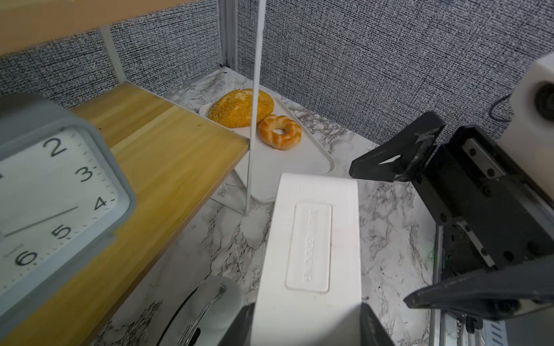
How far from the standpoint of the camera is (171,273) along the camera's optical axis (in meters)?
0.344

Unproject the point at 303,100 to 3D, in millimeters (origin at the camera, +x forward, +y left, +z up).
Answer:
(731, -89, 211)

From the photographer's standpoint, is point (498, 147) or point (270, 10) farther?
point (270, 10)

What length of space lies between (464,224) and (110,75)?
25.57 inches

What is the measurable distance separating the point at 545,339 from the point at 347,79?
65.4 cm

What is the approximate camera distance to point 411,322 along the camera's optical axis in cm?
34.1

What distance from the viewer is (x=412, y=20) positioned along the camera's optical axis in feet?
1.607

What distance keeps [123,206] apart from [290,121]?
1.379 feet

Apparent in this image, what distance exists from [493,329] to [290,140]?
50.4 centimetres

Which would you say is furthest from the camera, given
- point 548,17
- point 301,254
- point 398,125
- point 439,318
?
point 398,125

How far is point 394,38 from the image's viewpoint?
52.4 centimetres

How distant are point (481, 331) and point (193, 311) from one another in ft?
1.510

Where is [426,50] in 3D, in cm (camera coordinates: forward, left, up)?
(50.4, -34.3, 26.2)

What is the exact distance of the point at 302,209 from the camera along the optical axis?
9.5 cm

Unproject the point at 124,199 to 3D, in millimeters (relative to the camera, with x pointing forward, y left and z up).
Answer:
(207, 126, -21)

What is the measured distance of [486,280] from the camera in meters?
0.106

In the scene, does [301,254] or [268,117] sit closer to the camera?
[301,254]

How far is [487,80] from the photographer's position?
0.472 meters

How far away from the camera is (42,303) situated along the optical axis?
0.172 meters

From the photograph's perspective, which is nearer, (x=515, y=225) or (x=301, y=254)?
(x=301, y=254)

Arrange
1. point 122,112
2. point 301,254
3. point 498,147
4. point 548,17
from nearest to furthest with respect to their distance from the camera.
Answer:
1. point 301,254
2. point 498,147
3. point 122,112
4. point 548,17

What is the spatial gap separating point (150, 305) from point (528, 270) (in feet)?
1.259

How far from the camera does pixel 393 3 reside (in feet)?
1.614
